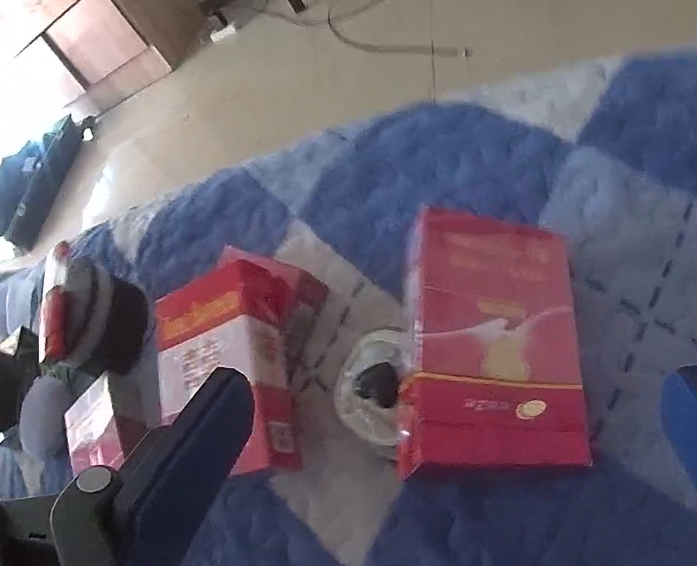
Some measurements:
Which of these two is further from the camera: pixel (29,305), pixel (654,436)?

pixel (29,305)

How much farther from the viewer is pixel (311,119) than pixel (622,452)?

Approximately 1242 mm.

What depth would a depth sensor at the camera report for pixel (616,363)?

187 mm from the camera.

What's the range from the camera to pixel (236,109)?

I'd estimate 1588 mm.

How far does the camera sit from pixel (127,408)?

316 mm from the camera.

